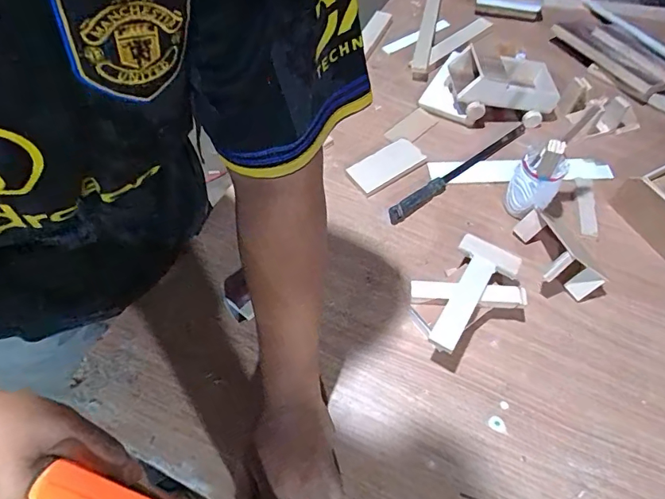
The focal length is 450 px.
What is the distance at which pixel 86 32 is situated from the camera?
21.0cm

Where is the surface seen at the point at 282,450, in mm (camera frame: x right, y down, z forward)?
(-47, 193, 435)

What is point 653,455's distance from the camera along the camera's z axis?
18.50 inches

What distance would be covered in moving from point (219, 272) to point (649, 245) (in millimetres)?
609

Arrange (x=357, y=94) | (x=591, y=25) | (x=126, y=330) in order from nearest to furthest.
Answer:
1. (x=357, y=94)
2. (x=126, y=330)
3. (x=591, y=25)

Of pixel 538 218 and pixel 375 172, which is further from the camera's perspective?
pixel 375 172

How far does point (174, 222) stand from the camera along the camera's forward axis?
53.9 centimetres

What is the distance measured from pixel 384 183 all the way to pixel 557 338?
327 mm

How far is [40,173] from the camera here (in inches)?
11.33

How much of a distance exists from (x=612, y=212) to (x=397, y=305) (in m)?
0.358

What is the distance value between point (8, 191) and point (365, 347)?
15.20 inches

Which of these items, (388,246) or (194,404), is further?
(388,246)

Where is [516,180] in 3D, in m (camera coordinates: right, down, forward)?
(0.251, -0.094, 0.592)

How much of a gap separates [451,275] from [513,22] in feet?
1.921

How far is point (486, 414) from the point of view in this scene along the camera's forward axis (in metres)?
0.502

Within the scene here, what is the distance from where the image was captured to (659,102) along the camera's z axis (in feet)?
2.427

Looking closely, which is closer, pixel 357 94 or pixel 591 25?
pixel 357 94

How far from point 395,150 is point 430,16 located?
348 millimetres

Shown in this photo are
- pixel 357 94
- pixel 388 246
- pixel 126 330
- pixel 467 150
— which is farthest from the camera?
pixel 467 150

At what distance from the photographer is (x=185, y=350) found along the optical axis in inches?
21.88

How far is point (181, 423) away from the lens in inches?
20.20

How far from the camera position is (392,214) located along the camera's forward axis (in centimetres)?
63.7

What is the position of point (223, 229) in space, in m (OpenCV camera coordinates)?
(-0.151, -0.028, 0.641)
